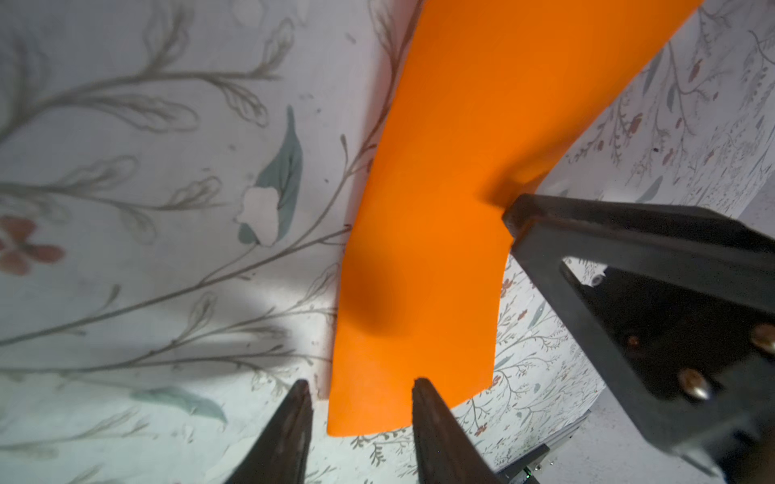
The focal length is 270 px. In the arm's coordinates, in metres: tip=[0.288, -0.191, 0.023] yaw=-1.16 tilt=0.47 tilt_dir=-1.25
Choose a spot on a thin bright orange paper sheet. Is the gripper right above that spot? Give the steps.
Thin bright orange paper sheet: pixel (515, 71)
Going straight down, the gripper lands at: (338, 348)
Error right in the image: about 0.065 m
Error up in the image: about 0.093 m
Image right, in the arm's axes = (cos(yaw), sin(yaw)) = (cos(-1.16), sin(-1.16)) = (0.399, -0.917)
Image up, in the arm's axes = (-sin(yaw), cos(yaw)) = (0.917, 0.399)
Move = error right * image right + error up * image up = 0.065 * (0.399, -0.917) + 0.093 * (0.917, 0.399) = (0.111, -0.022) m
New position = tip + move = (0.288, -0.191) + (0.111, -0.022) = (0.399, -0.213) m
Length of the move = sqrt(0.111^2 + (-0.022)^2) = 0.113 m
Lined up (within 0.02 m)? 0.113 >= 0.02, so no
